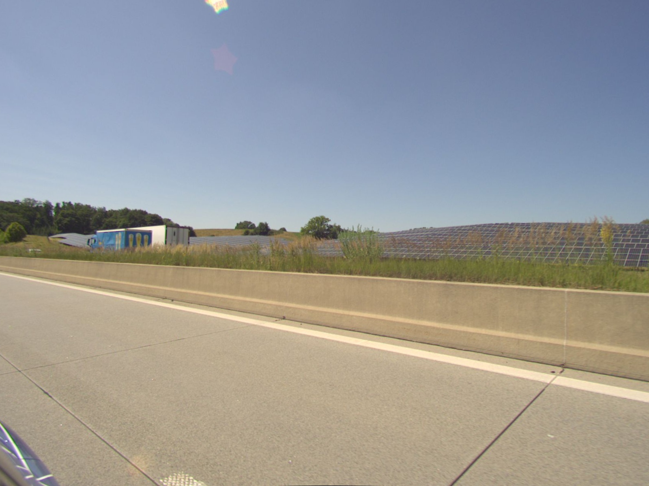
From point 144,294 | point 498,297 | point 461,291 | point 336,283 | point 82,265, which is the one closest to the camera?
point 498,297

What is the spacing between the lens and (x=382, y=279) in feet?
22.0

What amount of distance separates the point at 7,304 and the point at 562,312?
12.8 m

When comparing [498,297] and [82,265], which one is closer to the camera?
[498,297]

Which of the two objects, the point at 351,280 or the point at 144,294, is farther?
the point at 144,294

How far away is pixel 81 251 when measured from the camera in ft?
57.9

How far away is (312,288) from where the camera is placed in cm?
771

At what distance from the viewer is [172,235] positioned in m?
39.5

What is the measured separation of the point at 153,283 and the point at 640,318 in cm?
1147

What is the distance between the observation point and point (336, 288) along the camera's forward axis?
24.1 feet

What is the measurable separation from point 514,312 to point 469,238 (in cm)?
136

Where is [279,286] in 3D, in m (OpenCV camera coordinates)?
(-0.93, 0.87, 8.38)

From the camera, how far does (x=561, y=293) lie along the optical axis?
4.89 m

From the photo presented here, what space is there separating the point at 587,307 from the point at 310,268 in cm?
486

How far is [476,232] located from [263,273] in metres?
4.63

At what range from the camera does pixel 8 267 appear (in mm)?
25409

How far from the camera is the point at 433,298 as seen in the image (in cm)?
604

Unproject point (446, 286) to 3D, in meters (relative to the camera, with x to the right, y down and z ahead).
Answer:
(1.80, 0.63, 5.93)

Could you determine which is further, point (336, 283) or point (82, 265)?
point (82, 265)

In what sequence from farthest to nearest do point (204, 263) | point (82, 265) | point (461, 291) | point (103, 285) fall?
1. point (82, 265)
2. point (103, 285)
3. point (204, 263)
4. point (461, 291)

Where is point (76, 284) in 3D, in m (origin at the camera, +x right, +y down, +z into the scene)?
(-9.96, 1.63, 16.48)

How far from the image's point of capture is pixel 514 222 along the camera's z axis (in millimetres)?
5610

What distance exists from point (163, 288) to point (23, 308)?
10.6 ft
